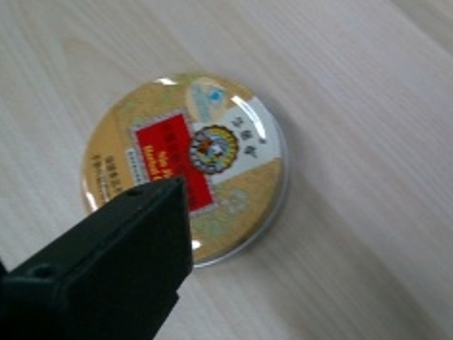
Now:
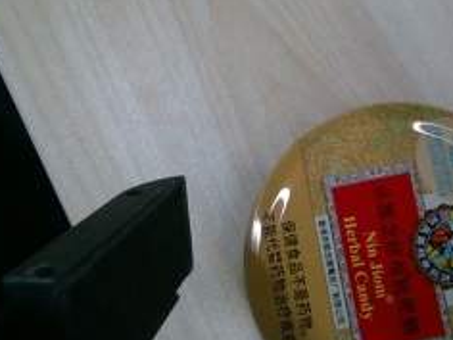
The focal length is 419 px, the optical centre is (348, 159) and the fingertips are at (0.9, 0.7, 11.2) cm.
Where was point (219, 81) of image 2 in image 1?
[76, 100]
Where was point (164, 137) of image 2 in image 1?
[37, 141]
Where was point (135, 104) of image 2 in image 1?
[15, 125]
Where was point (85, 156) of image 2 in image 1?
out of view
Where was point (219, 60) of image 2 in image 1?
[75, 86]
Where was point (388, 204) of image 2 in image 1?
[171, 133]
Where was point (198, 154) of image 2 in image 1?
[63, 146]
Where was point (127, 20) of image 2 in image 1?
[6, 72]
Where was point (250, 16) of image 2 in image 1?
[94, 54]
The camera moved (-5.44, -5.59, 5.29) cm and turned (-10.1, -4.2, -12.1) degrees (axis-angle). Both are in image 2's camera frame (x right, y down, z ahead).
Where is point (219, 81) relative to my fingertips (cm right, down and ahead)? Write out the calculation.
In image 1: (76, 100)
Lens distortion: small
Corrected for the turn = (76, 100) rotated by (10.1, 4.2, 12.1) degrees = (131, -27)
Parallax in y = -27 - 81 = -108 px
Pixels from centre = -27 - 159 = -186 px
Depth = (focal length * move down - pixels from centre * move ahead) / parallax = (419 * (-5.59) - (-186) * 5.29) / (-108) = (-2342.21 - (-983.94)) / (-108) = -1358.27 / (-108) = 12.6 cm
Right of the camera = (x - centre x) * depth / focal length = (219 - 348) * 12.6 / 419 = -3.9 cm
Down from the camera = (y - centre y) * depth / focal length = (81 - 159) * 12.6 / 419 = -2.3 cm
Offset = (right, down, depth) - fingertips = (-3.9, -2.3, 12.6) - (0.9, 0.7, 11.2) = (-4.8, -3.0, 1.4) cm
Would closing now pinch that exact spot? no
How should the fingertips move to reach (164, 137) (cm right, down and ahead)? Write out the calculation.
In image 1: (37, 141)
Lens distortion: small
Corrected for the turn = (37, 141) rotated by (10.1, 4.2, 12.1) degrees = (90, 7)
Parallax in y = 7 - 137 = -130 px
Pixels from centre = 7 - 159 = -152 px
Depth = (focal length * move down - pixels from centre * move ahead) / parallax = (419 * (-5.59) - (-152) * 5.29) / (-130) = (-2342.21 - (-804.08)) / (-130) = -1538.13 / (-130) = 11.8 cm
Right of the camera = (x - centre x) * depth / focal length = (164 - 348) * 11.8 / 419 = -5.2 cm
Down from the camera = (y - centre y) * depth / focal length = (137 - 159) * 11.8 / 419 = -0.6 cm
Offset = (right, down, depth) - fingertips = (-5.2, -0.6, 11.8) - (0.9, 0.7, 11.2) = (-6.1, -1.3, 0.6) cm
Would closing now pinch that exact spot? no
